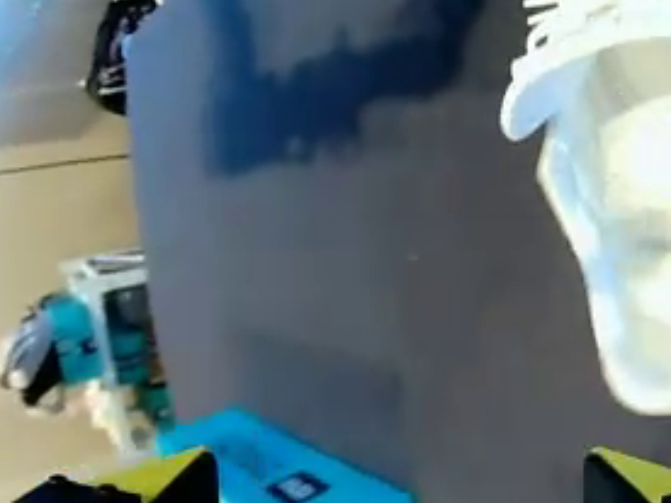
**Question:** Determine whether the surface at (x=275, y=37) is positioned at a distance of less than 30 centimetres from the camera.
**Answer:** nope

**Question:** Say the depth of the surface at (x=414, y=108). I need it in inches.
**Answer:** 15.5 inches

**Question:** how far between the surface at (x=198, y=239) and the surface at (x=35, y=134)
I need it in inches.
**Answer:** 63.6 inches

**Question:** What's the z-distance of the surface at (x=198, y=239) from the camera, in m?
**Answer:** 0.739 metres

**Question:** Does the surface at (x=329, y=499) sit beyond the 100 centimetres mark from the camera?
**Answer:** nope

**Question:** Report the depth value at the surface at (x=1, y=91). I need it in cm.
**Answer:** 167.1 centimetres

